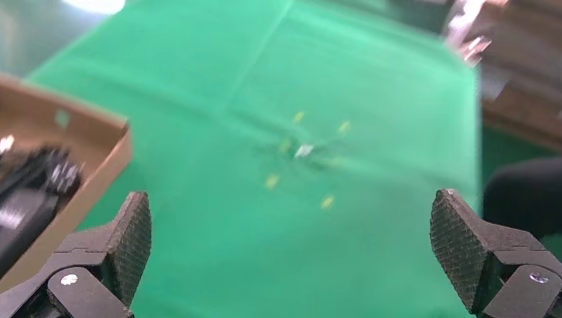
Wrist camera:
Operator: Can you tell how far the surface at <240, 153> is from the camera?
(A) 15.0 in
(B) 44.1 in
(C) 21.5 in
(D) 30.8 in
Robot: C
Operator: I need to know which of the surface at <41, 180> and the surface at <5, 273> is farther from the camera.
(A) the surface at <41, 180>
(B) the surface at <5, 273>
Robot: A
Operator: Can you tell me which is farther away, the surface at <506, 84> or the surface at <82, 155>?
(A) the surface at <506, 84>
(B) the surface at <82, 155>
Robot: A
